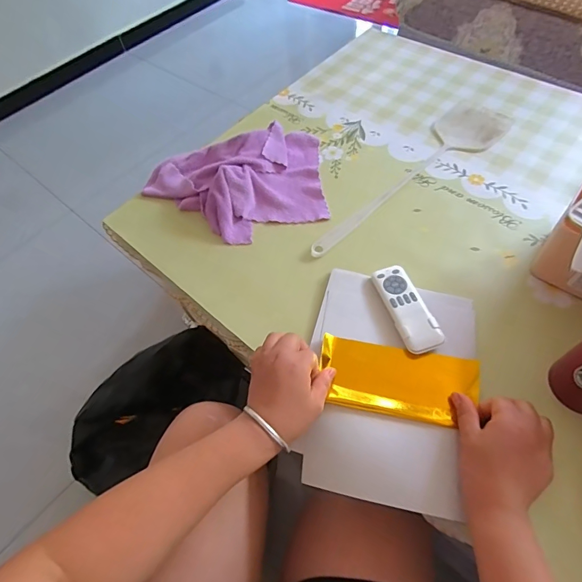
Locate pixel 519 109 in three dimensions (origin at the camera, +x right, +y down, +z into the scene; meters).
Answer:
(0.419, -0.333, 0.712)

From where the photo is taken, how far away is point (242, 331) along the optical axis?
52.1 centimetres

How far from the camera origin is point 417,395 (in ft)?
1.517

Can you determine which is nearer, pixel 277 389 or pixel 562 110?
pixel 277 389

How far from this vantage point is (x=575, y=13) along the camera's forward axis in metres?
1.004

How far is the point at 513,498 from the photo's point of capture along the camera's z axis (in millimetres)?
346

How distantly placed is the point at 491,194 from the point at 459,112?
208 mm

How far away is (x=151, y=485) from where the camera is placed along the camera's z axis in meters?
0.344

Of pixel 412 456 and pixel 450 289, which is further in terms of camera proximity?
pixel 450 289

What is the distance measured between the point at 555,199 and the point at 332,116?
41.2 centimetres

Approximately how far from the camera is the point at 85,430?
2.642 feet

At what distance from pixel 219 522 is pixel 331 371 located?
0.699 feet

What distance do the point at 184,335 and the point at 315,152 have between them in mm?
462

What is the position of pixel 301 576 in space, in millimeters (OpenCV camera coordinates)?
(13, 338, 460)

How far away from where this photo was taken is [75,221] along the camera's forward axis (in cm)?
135.9

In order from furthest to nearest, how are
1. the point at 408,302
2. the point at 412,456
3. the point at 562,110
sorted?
the point at 562,110, the point at 408,302, the point at 412,456

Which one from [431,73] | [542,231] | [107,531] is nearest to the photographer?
[107,531]

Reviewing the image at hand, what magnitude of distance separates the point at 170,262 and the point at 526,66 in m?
1.161

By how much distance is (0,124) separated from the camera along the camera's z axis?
182.6 cm

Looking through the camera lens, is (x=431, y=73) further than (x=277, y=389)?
Yes

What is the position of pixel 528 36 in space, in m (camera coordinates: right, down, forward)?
(0.654, -0.701, 1.069)

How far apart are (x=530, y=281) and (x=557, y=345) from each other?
0.094 m

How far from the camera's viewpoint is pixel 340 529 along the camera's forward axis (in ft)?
1.540
